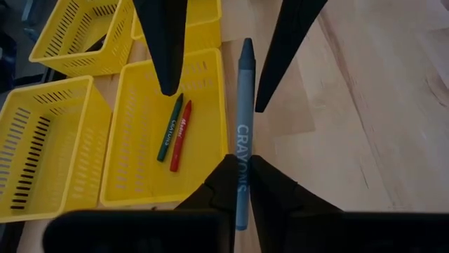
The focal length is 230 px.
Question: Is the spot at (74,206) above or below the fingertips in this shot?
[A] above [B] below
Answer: [B]

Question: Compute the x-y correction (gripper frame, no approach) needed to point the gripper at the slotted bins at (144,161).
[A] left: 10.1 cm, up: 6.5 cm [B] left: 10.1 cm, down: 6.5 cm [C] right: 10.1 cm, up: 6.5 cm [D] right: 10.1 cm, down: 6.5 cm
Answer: [B]

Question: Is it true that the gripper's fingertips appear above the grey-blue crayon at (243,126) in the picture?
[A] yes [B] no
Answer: [B]

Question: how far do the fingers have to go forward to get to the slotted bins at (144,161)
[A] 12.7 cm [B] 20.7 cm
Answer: [A]

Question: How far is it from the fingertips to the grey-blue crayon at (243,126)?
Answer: 2.1 cm

